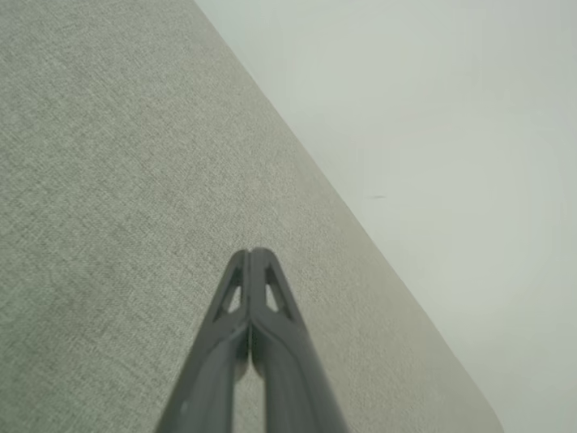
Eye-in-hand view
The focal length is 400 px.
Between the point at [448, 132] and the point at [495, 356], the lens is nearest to the point at [448, 132].
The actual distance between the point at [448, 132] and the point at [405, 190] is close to 4.1 inches.
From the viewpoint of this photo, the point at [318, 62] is 22.6 inches away.
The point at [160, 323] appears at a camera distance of 7.3 inches.
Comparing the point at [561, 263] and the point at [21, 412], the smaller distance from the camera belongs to the point at [21, 412].
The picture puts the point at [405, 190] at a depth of 25.6 inches.
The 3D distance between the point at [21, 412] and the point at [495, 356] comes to 33.7 inches.
